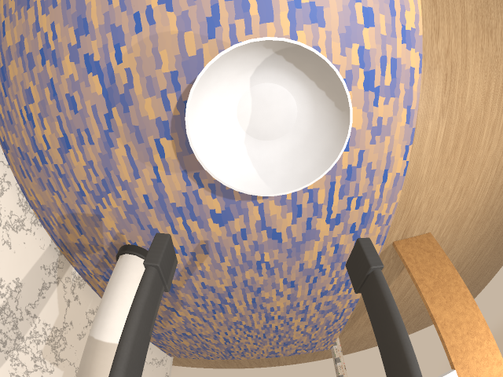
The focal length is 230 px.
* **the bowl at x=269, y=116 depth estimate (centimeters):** 27.4
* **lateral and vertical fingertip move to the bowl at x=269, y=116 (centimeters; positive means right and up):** [1.5, 1.6]
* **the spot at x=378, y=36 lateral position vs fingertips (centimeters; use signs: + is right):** 15.3
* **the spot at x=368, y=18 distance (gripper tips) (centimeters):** 29.4
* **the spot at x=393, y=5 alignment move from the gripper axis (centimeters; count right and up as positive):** [17.5, 18.6]
